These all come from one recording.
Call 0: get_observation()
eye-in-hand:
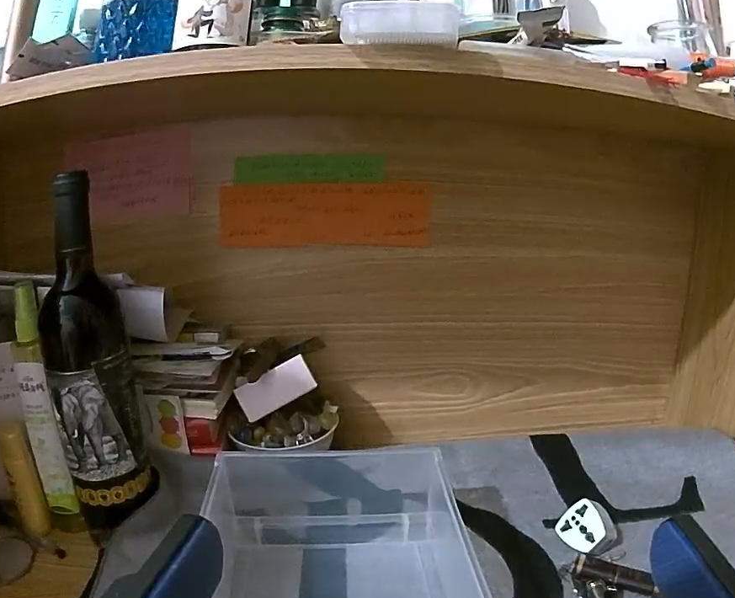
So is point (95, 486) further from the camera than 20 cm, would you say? yep
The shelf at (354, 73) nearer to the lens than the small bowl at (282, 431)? yep
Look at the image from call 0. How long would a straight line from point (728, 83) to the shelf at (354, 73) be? The distance from point (728, 83) to the shelf at (354, 73) is 26.9 cm.
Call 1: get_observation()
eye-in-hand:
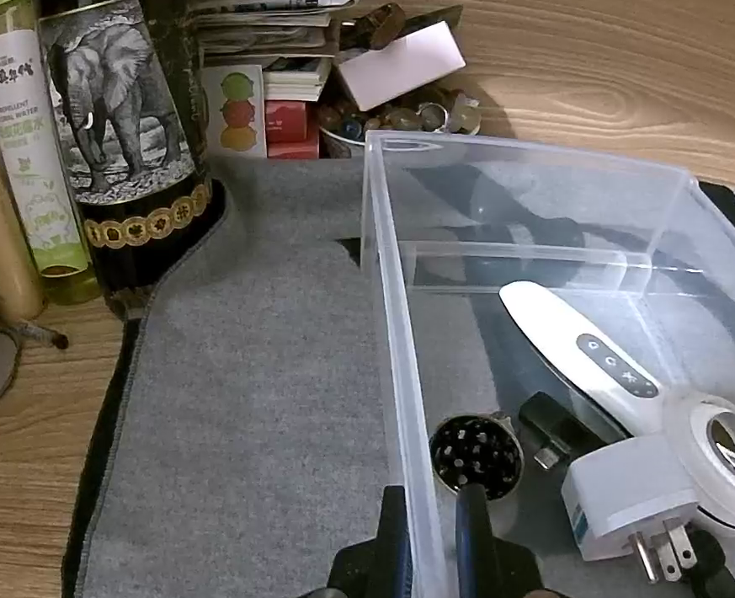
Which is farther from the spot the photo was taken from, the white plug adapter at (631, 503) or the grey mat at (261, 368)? Comparing how far the white plug adapter at (631, 503) and the grey mat at (261, 368) are from the camera, the farther is the grey mat.
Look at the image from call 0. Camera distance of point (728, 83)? Point (728, 83) appears at a camera distance of 29.1 cm.
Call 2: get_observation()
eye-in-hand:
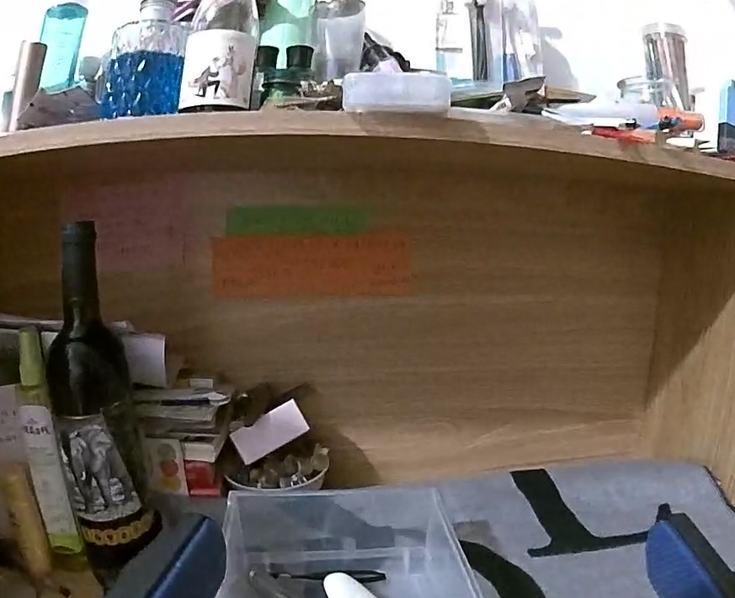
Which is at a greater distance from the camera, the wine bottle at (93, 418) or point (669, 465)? Of the wine bottle at (93, 418) and point (669, 465), the more distant from the viewpoint is point (669, 465).
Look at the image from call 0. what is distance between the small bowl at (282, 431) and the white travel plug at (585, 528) The distance separating the small bowl at (282, 431) and the white travel plug at (585, 528) is roughly 27.2 cm.
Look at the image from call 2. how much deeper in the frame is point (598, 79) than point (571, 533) How much farther point (598, 79) is than point (571, 533) from the camera: 13.2 cm.
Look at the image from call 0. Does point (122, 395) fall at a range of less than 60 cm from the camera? yep
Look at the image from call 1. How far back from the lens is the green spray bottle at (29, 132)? Seen from the camera, the green spray bottle at (29, 132) lies at a depth of 20.4 cm.
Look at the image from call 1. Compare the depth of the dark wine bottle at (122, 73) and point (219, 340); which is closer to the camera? Of the dark wine bottle at (122, 73) and point (219, 340), the shallower in depth is the dark wine bottle at (122, 73).
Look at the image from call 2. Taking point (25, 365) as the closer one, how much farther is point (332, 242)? Relative to the camera, point (332, 242) is deeper than point (25, 365) by 18.4 cm.
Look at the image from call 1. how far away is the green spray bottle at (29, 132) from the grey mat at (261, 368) Going straight from the grey mat at (261, 368) to the green spray bottle at (29, 132) covers 16.6 cm.
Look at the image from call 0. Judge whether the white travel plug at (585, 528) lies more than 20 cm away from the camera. yep
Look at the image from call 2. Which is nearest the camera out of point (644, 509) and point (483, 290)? In the comparison between point (644, 509) and point (483, 290), the closer to the camera is point (644, 509).
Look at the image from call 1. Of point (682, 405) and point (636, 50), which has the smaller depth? Weighing point (682, 405) against point (636, 50) for camera distance, the nearer is point (682, 405).
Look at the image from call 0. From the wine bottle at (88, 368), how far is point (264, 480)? The real-world distance between the wine bottle at (88, 368) and point (264, 480) is approximately 15.3 cm.
